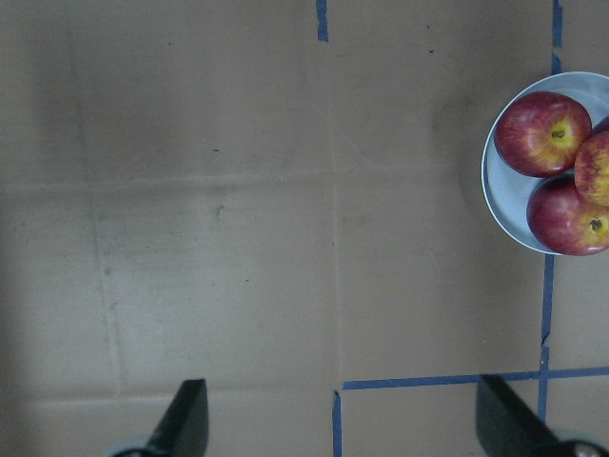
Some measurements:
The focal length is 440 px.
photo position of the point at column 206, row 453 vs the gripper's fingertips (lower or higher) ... Lower
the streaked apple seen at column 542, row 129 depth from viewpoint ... 38.8 cm
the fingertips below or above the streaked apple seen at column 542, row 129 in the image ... Below
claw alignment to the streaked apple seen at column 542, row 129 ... Right 19.4 cm, up 12.2 cm
